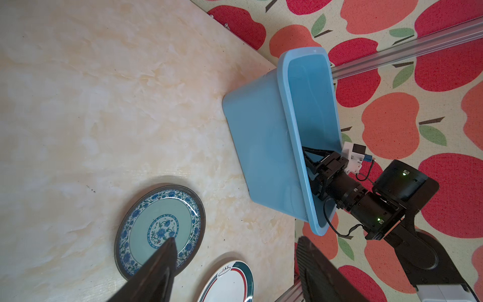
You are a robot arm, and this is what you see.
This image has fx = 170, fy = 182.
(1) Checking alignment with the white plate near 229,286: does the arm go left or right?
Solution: left
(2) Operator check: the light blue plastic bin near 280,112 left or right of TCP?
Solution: right
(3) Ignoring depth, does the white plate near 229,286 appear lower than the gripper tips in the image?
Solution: yes
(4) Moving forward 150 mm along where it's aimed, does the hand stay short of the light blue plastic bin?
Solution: yes
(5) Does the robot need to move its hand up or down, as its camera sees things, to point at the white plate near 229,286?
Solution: down
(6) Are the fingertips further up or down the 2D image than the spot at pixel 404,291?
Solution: up
